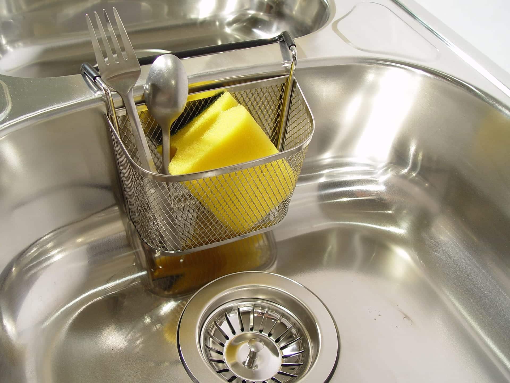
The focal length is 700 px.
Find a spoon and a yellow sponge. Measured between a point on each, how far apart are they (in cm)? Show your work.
Spoon: at (166, 96), depth ≈ 42.1 cm
Yellow sponge: at (238, 185), depth ≈ 43.2 cm
Gap in the image plane ≈ 6.9 cm
Depth gap = 43.2 - 42.1 = 1.1 cm
Straight-line distance = sqrt(gap in the image plane^2 + depth gap^2) = sqrt(6.9^2 + 1.1^2) = 7.0 cm
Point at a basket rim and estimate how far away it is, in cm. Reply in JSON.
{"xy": [220, 169], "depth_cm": 40.6}
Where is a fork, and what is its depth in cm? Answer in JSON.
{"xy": [122, 77], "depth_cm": 40.5}
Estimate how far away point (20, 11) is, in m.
0.58
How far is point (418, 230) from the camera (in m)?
0.53
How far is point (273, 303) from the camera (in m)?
0.47
